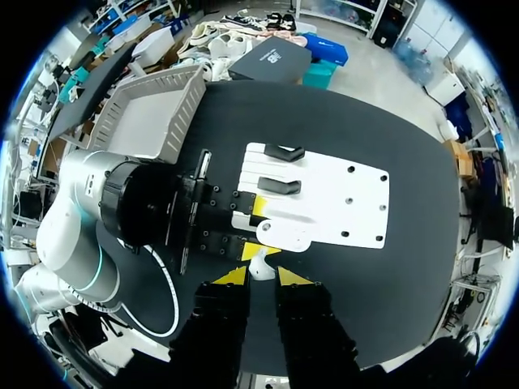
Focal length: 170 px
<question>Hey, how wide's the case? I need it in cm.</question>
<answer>about 2.4 cm</answer>
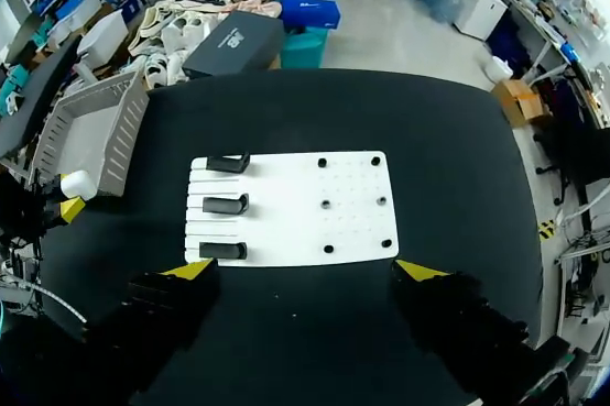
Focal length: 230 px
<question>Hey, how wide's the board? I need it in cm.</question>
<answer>about 16.0 cm</answer>
